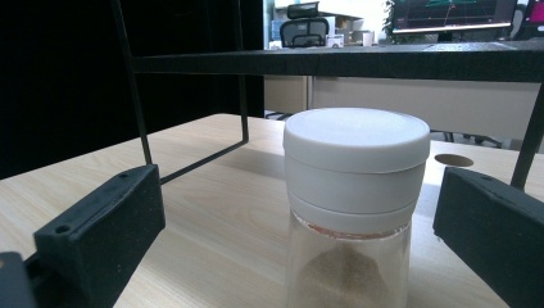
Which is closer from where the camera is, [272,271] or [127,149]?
[272,271]

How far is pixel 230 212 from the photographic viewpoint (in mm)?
315

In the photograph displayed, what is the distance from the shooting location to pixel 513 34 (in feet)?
5.11

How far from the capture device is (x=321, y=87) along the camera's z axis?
185.2 cm

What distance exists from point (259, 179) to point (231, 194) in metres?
0.05

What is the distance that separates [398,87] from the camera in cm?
158.1

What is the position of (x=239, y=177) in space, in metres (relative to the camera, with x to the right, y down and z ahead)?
(-0.045, 0.034, 0.394)

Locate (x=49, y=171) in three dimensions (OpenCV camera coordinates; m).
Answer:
(-0.349, 0.027, 0.434)

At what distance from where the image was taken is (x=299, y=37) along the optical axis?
2.78m

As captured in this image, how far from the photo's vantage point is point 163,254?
0.831ft

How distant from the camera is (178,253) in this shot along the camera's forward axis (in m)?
0.25

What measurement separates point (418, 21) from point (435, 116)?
0.66 metres

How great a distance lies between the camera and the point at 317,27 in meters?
2.64

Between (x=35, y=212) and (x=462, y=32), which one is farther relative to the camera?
(x=462, y=32)

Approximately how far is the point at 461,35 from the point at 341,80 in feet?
2.43

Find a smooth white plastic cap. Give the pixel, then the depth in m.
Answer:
[356,167], 0.099 m

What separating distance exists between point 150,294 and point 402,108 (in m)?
1.67
